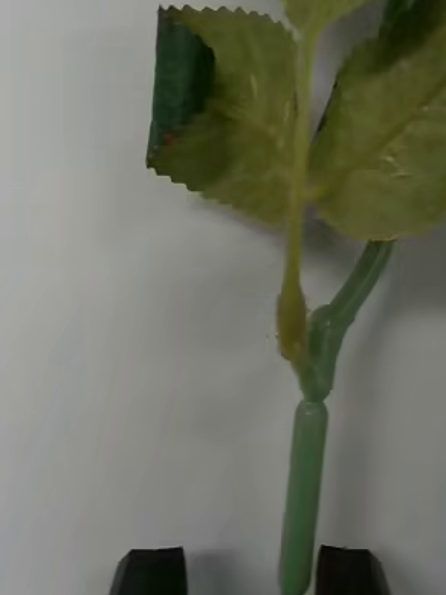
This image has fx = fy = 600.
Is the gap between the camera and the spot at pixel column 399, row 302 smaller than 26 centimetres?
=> Yes
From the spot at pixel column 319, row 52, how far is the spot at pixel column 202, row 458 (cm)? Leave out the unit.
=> 8.1
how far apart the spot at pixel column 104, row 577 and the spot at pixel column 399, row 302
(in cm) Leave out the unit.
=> 7.5
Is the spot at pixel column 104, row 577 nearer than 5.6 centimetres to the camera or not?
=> No
